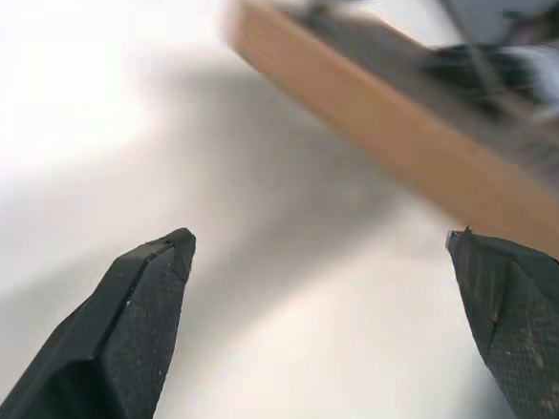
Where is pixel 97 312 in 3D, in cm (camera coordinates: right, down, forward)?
(-3.1, 1.7, 6.4)

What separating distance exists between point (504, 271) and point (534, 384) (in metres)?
0.02

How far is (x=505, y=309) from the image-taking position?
0.07 m

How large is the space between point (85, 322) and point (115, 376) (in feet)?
0.03

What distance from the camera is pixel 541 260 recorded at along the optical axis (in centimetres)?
7.1

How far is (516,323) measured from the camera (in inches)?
2.75

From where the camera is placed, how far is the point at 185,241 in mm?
102

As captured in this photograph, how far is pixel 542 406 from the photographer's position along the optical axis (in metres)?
0.06

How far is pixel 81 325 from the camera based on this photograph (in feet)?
0.20

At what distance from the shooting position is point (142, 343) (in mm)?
70

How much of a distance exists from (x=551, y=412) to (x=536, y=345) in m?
0.01

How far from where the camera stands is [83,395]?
5.8 centimetres

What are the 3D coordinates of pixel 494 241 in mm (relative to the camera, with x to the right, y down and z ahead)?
(48, 7, 83)

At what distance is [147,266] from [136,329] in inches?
0.49

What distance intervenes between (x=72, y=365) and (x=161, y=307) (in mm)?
25

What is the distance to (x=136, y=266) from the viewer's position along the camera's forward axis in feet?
0.24

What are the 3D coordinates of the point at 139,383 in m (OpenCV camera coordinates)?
(-0.026, 0.032, 0.069)
